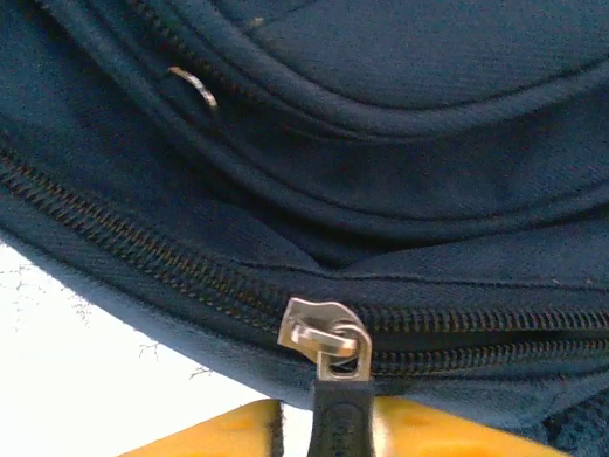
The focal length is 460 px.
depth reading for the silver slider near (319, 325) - 9.4 cm
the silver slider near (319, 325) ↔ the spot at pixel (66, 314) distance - 8.0 cm
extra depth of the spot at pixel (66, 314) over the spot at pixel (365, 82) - 2.1 cm
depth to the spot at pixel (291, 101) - 11.0 cm
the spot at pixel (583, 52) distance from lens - 11.0 cm
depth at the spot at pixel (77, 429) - 13.0 cm
